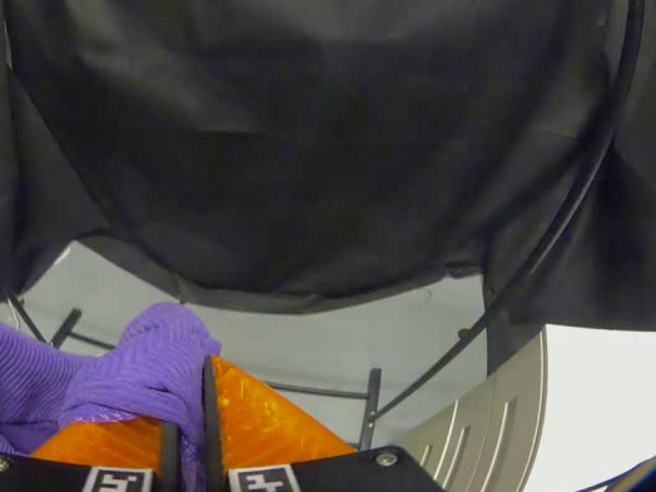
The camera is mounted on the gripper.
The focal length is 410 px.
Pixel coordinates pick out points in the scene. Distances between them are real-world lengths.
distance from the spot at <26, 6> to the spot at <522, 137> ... 128.7 cm
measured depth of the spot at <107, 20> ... 60.4 cm
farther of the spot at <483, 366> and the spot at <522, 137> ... the spot at <483, 366>
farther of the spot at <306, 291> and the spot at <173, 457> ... the spot at <306, 291>
